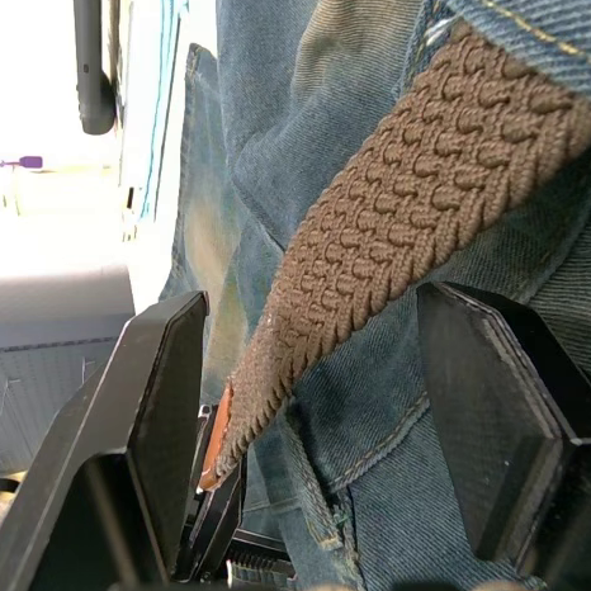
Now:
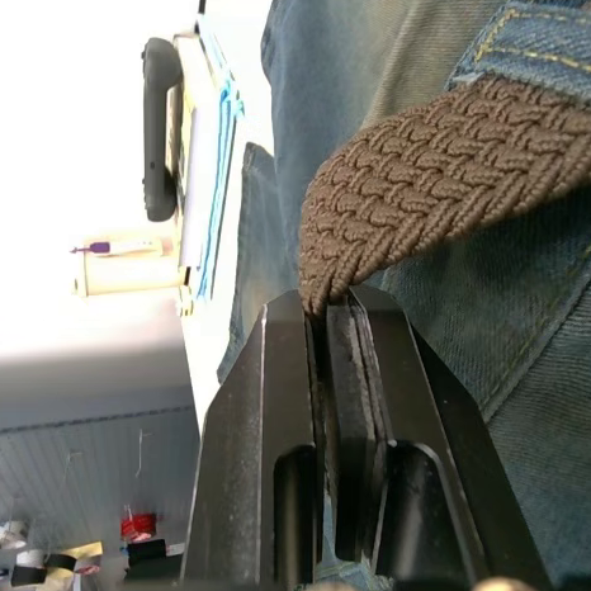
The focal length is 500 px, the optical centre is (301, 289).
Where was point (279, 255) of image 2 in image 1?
[223, 174]
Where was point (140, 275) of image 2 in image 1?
[76, 194]
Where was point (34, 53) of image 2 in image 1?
out of view
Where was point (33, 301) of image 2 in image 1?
out of view
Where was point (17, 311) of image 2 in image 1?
out of view
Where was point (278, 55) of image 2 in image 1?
out of view
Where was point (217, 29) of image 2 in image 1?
out of view
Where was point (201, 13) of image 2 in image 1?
out of view
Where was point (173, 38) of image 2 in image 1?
out of view
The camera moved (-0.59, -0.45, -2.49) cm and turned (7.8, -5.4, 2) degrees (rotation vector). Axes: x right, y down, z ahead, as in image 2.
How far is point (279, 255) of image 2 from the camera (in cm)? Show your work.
In image 1: (223, 174)
Lens distortion: small
Without the rotation = (223, 174) rotated by (-7.8, 5.4, -2) degrees = (269, 247)
Parallax in x = 269 - 279 = -10 px
Pixels from centre = 269 - 301 = -32 px
Depth = (focal length · move right - pixels from centre · move ahead) / parallax = (500 · (-0.59) - (-32) · (-2.49)) / (-10) = (-295 - 79.68) / (-10) = -374.68 / (-10) = 37.5 cm
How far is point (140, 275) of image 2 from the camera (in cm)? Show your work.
In image 1: (76, 194)
Lens distortion: small
Without the rotation = (76, 194) rotated by (-7.8, 5.4, -2) degrees = (132, 272)
Parallax in x = 132 - 140 = -8 px, too small to triangulate
Depth by eye ≈ 82.2 cm
